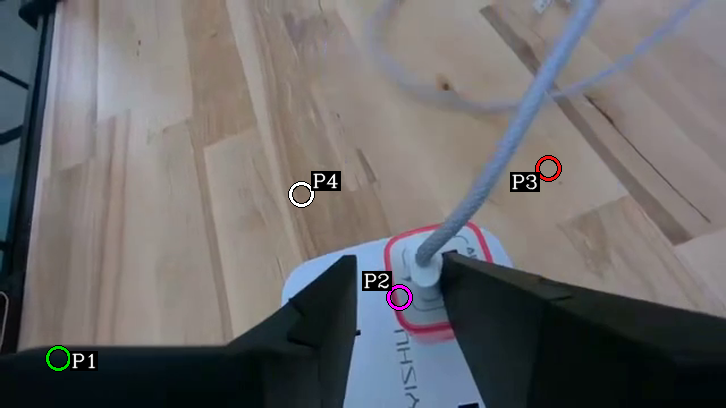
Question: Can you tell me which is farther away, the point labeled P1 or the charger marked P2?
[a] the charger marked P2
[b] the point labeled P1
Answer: a

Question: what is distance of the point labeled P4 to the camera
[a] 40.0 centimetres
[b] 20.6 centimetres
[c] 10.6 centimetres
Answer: b

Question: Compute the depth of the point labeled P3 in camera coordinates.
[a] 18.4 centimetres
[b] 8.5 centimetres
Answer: a

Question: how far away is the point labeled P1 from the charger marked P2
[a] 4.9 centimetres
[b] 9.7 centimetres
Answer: b

